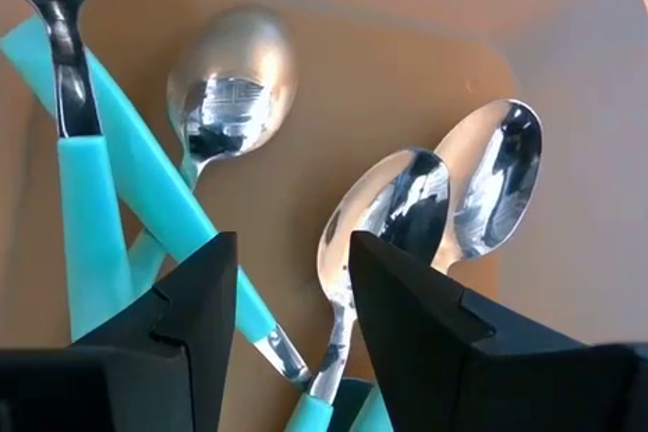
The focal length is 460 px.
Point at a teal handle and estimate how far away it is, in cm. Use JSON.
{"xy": [98, 271], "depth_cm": 10.2}
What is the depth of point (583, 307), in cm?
17.5
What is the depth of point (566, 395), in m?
0.045
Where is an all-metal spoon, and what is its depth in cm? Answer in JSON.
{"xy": [491, 147], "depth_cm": 14.2}
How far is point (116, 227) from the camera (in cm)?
10.3
